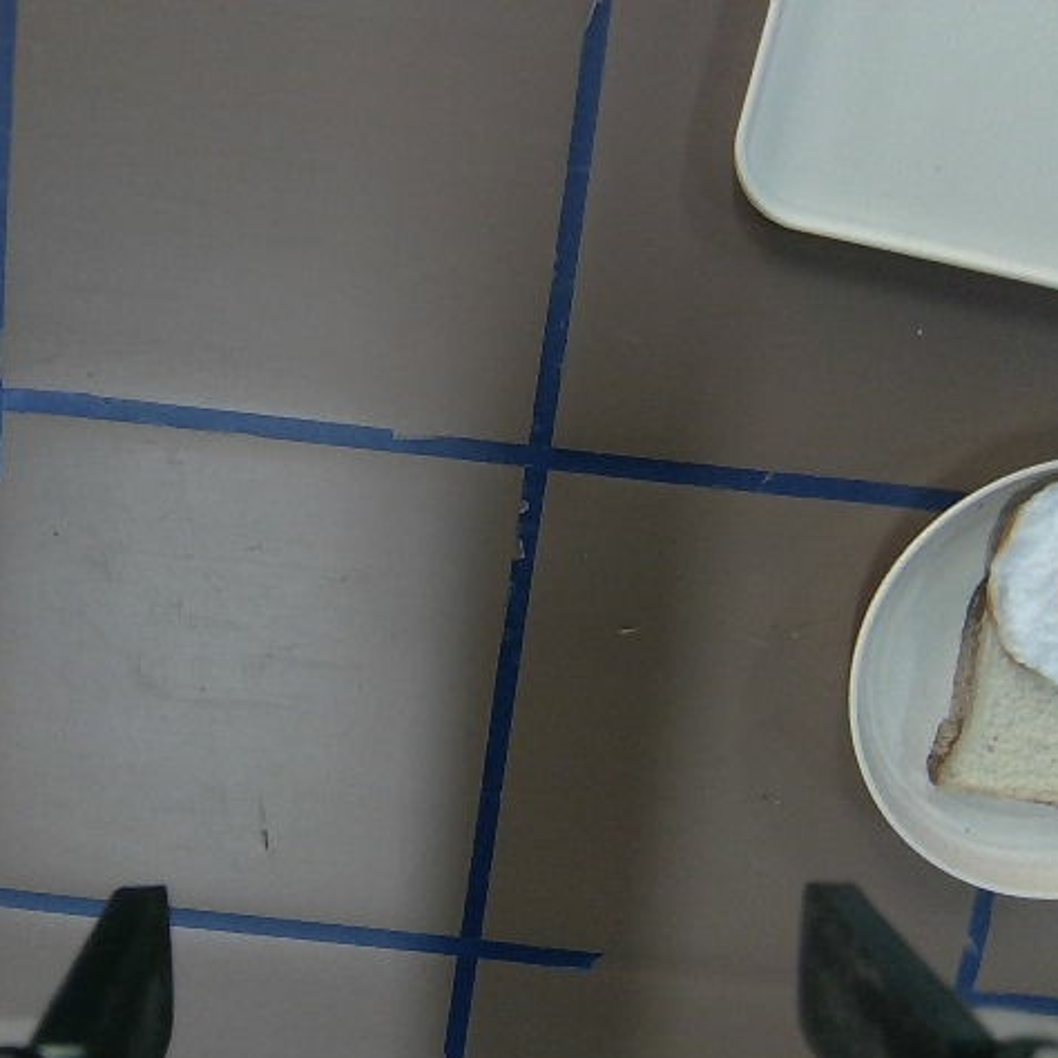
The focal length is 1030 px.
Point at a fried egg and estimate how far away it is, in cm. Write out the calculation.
Pixel: (1047, 568)
Opposite edges: (1046, 485), (1046, 677)
Size in pixels = 677 - 485 = 192 px
Actual size ~ 8.3 cm
Depth = focal length * actual size / size in pixels = 1030 * 8.3 / 192 = 44.5 cm
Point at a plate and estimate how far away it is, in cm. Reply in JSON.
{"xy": [1023, 849], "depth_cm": 47.4}
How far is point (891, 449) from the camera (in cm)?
45.1
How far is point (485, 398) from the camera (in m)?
0.450
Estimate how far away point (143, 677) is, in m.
0.475
